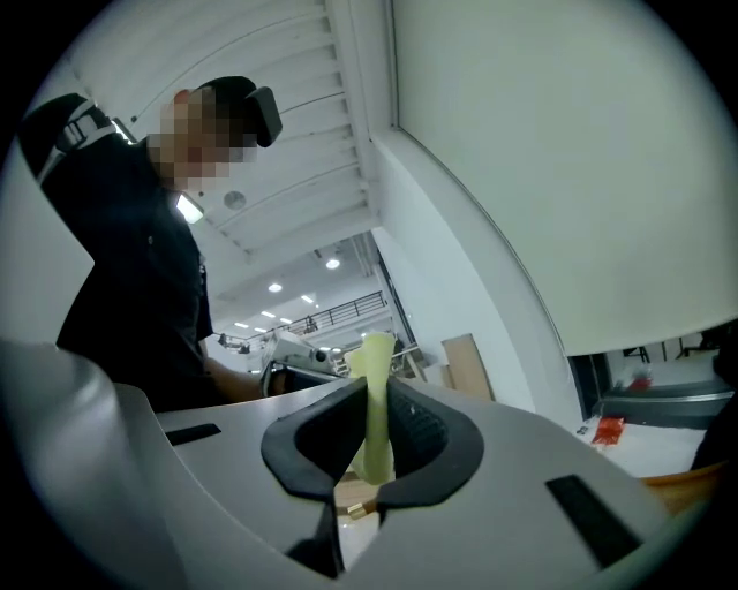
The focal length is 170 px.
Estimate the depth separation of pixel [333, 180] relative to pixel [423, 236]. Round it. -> 0.7 metres
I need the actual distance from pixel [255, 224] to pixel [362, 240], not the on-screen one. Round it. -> 3.0 metres
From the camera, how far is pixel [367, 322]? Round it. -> 4.9 metres
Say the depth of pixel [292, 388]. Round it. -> 0.2 metres
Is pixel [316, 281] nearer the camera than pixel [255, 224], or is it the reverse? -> pixel [255, 224]
